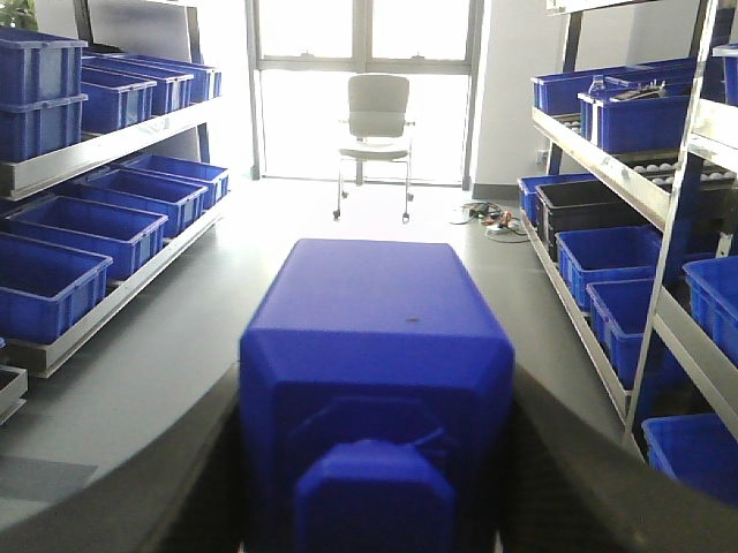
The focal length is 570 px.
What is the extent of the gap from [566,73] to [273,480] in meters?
3.24

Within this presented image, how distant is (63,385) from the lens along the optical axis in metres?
1.89

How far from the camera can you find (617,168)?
1679mm

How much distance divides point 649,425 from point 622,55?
3.24 m

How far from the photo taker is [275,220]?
3.63 meters

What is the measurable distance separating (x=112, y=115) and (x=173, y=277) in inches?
37.70

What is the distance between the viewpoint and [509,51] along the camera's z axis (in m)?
3.86

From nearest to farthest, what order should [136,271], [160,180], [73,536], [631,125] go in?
[73,536] → [631,125] → [136,271] → [160,180]

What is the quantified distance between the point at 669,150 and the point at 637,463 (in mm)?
1922

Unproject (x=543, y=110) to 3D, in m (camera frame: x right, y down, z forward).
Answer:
(0.838, -0.708, 2.734)

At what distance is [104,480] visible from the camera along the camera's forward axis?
2.92 inches

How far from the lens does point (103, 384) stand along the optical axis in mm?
1907

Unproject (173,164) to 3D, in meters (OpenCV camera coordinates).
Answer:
(-1.088, -0.524, 3.193)

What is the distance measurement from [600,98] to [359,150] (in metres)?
2.02

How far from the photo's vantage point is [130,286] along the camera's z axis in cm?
219.0

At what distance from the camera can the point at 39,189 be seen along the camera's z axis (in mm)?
1649

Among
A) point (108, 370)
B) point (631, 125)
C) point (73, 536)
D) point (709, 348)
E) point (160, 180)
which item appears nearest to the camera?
point (73, 536)

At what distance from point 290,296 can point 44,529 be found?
0.161ft

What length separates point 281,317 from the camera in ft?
0.30

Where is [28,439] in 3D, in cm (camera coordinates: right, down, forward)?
(-97.4, 52.3, 164.3)

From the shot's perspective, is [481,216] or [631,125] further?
[481,216]

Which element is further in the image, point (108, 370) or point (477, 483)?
point (108, 370)
